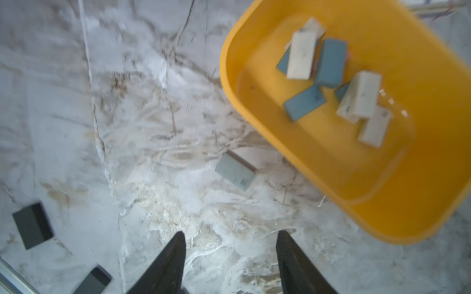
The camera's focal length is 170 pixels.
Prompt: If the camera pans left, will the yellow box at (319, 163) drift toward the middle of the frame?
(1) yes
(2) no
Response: 2

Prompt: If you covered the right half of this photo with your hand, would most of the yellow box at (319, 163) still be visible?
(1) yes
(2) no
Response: 2

